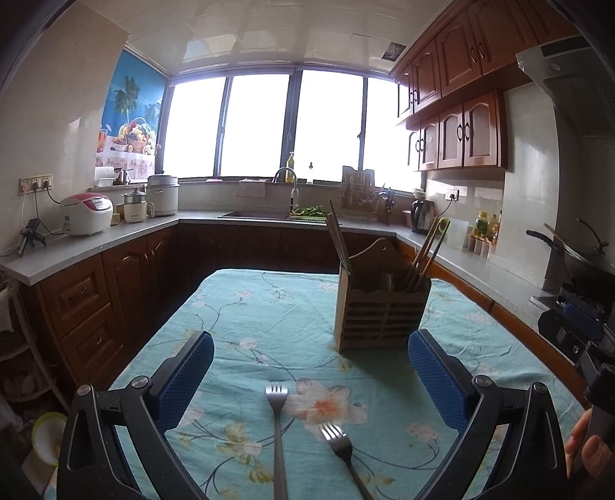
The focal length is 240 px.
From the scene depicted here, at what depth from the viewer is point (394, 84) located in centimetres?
161.9

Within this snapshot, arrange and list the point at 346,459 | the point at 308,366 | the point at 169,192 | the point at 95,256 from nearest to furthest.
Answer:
the point at 346,459 → the point at 308,366 → the point at 95,256 → the point at 169,192

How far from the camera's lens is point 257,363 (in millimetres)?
306

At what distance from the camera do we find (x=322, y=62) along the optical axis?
165.8 cm

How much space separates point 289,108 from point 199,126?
2.700ft

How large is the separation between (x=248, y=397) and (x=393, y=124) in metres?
2.054

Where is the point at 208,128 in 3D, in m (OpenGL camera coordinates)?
(-0.883, 1.135, -1.869)

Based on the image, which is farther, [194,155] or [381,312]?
[194,155]

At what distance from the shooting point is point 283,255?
137.8 centimetres

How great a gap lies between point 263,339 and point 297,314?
0.106 metres

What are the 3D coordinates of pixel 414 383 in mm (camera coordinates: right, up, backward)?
(143, -170, -271)

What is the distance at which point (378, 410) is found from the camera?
0.755 ft

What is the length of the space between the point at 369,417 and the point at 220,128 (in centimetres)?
228.6

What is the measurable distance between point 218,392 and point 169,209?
1396mm

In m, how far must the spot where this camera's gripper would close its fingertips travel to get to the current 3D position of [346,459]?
0.154

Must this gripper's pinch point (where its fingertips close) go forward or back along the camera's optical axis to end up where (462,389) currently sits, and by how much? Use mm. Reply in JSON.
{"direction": "back", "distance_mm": 72}

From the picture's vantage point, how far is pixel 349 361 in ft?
1.059

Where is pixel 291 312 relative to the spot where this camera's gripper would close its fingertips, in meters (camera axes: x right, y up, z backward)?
(-0.028, -0.073, -0.328)

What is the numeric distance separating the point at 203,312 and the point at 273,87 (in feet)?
6.922

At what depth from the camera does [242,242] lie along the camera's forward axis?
1.393 metres

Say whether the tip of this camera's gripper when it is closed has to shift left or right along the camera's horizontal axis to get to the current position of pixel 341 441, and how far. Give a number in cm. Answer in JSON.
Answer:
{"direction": "right", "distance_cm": 3.3}

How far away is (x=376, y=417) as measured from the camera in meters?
0.221

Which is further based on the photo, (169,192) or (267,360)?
(169,192)

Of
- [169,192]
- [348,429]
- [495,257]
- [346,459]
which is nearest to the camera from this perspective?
[346,459]

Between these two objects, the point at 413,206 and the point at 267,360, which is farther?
the point at 413,206

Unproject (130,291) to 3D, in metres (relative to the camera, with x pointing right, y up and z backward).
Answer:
(-0.767, -0.160, -0.865)

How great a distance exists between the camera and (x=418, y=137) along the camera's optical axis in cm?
162.4
